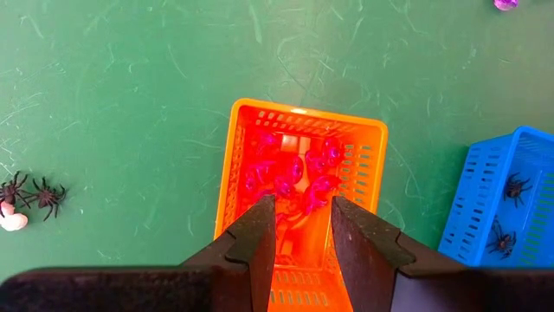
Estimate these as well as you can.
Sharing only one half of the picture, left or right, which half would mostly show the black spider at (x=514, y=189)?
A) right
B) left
A
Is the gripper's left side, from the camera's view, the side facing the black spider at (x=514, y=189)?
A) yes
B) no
B
